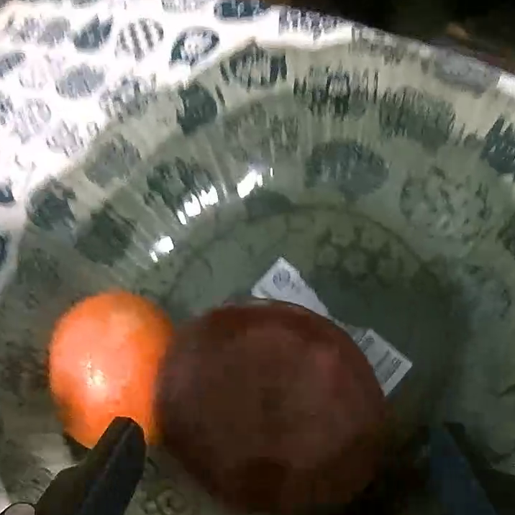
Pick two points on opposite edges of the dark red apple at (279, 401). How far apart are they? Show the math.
Physical size ≈ 6.3 cm
Edge pixels: (195, 479), (350, 336)
Size in pixels = √((350 - 195)² + (479 - 336)²) = 211 px
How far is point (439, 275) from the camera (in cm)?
18.1
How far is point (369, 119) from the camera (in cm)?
20.8
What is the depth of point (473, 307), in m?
0.170
